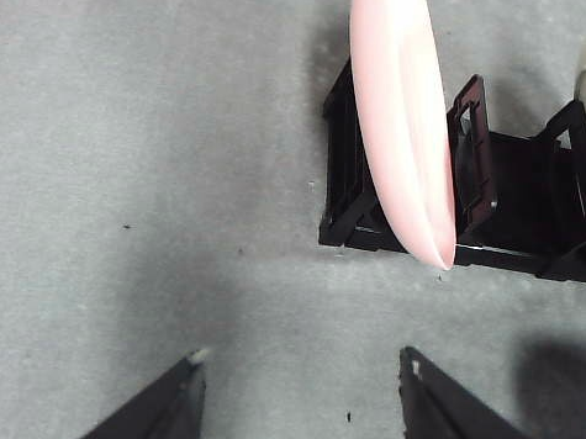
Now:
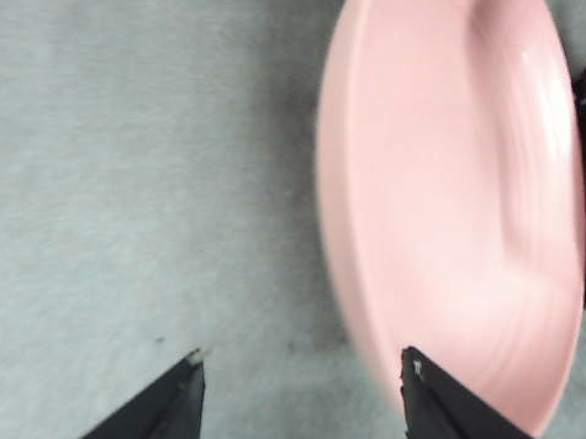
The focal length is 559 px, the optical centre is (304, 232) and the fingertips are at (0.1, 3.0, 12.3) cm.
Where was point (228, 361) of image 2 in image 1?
[185, 253]
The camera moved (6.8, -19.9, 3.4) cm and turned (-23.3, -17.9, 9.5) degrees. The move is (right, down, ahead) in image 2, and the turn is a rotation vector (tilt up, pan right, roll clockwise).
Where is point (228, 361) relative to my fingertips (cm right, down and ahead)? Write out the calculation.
In image 1: (185, 253)
Lens distortion: small
Without the rotation = (185, 253) rotated by (23.3, 17.9, -9.5) degrees = (347, 23)
Shift in y = 23 - 361 = -338 px
Pixels from centre = 23 - 232 = -209 px
Depth = (focal length * move down - pixels from centre * move ahead) / shift = (559 * (-19.9) - (-209) * 3.4) / (-338) = (-11124.1 - (-710.6)) / (-338) = -10413.5 / (-338) = 30.8 cm
Right of the camera = (x - centre x) * depth / focal length = (228 - 304) * 30.8 / 559 = -4.2 cm
Down from the camera = (y - centre y) * depth / focal length = (361 - 232) * 30.8 / 559 = 7.1 cm
From the fingertips = (right, down, depth) - fingertips = (-4.2, 7.1, 30.8) - (0.1, 3.0, 12.3) = (-4.3, 4.1, 18.5) cm
Would the fingertips close on that exact spot? no
